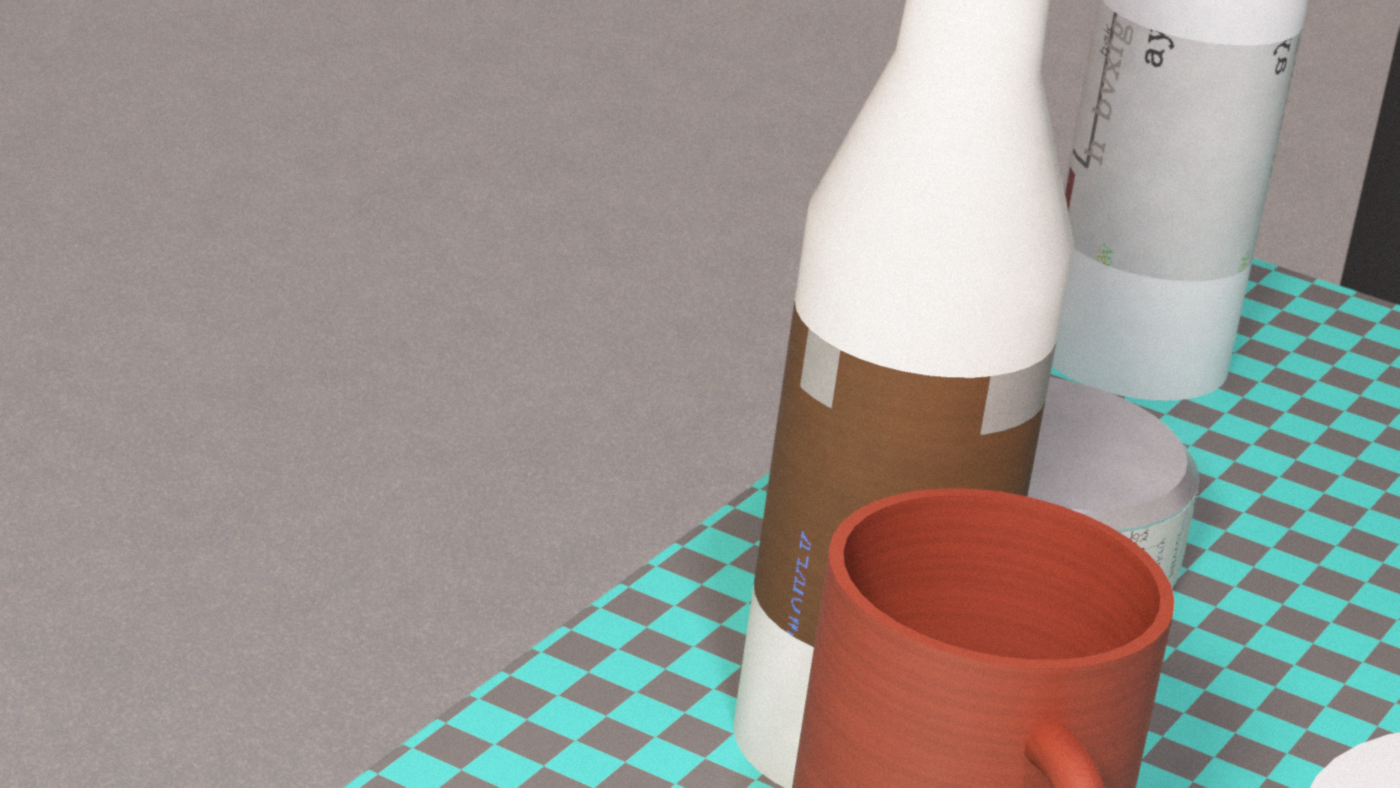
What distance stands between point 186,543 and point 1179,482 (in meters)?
1.862

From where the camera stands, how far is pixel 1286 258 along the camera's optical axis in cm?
341.2

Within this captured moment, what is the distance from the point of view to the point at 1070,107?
3737 mm

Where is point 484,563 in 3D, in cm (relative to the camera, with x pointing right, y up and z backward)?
(-17.9, -14.1, -264.3)

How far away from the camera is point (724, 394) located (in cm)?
297.0

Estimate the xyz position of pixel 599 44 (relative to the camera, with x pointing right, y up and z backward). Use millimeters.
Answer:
(-118, 411, -3740)

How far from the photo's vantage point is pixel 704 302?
10.312 feet

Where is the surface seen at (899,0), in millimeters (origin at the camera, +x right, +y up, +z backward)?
(251, 495, -3999)

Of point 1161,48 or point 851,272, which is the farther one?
point 1161,48

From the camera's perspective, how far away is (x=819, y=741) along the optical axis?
664 mm

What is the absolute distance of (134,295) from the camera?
9.874 ft

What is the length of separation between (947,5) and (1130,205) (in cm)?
27.3

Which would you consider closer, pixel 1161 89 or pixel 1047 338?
pixel 1047 338

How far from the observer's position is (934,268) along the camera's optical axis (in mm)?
685

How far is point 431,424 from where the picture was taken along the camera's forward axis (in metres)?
2.849

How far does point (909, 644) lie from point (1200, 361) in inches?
13.72

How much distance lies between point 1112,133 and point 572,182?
2455 mm

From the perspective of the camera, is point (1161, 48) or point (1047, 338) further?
point (1161, 48)

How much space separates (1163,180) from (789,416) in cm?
24.6

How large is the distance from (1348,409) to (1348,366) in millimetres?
31

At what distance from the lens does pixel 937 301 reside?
2.255ft
